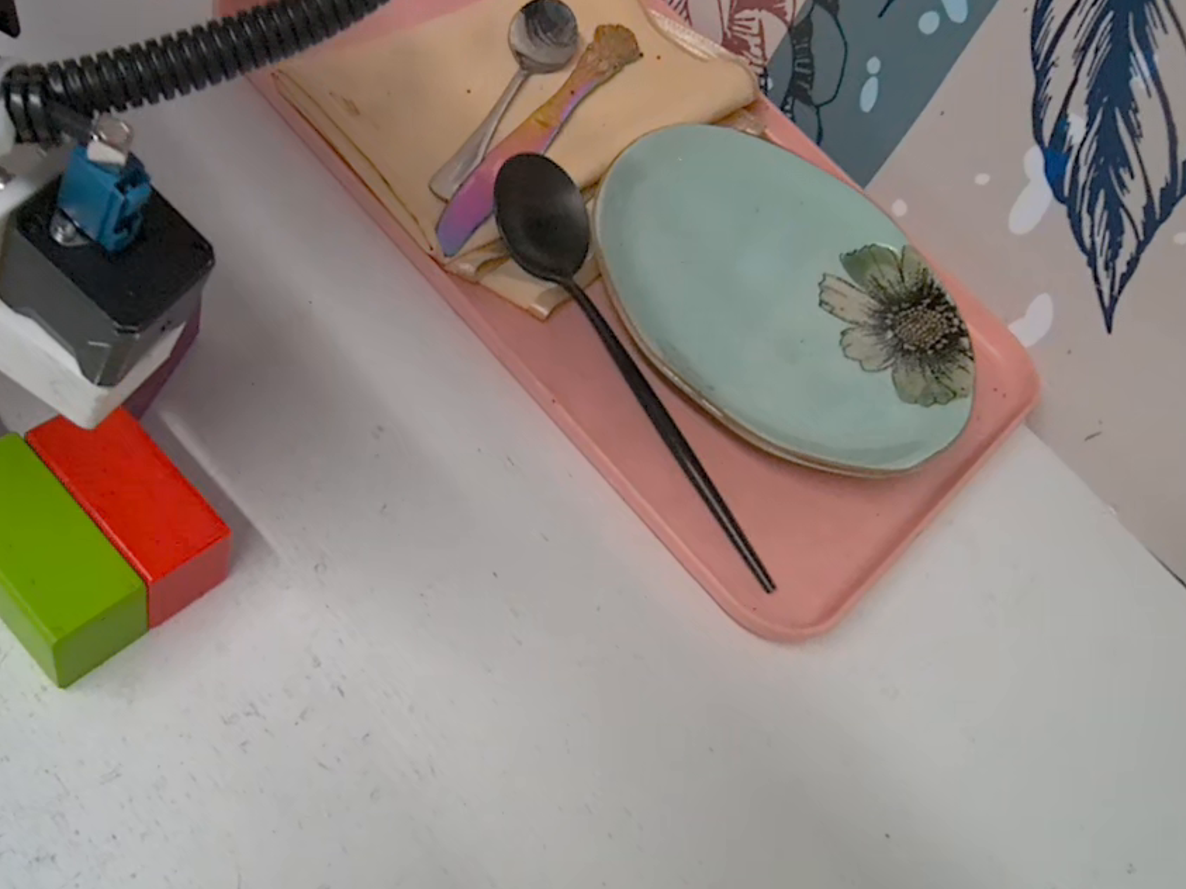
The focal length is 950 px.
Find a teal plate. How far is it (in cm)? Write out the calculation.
Position in the image: (780, 301)
Edges: (608, 172), (960, 431)
Size in pixels = √((960 - 608)² + (431 - 172)²) = 437 px
Real size ≈ 19.5 cm
Depth = focal length × real size / size in pixels = 950 × 19.5 / 437 = 42.4 cm
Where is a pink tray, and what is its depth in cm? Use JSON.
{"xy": [827, 523], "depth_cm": 40.1}
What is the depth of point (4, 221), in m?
0.186
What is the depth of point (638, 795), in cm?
31.8
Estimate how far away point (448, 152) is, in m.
0.435
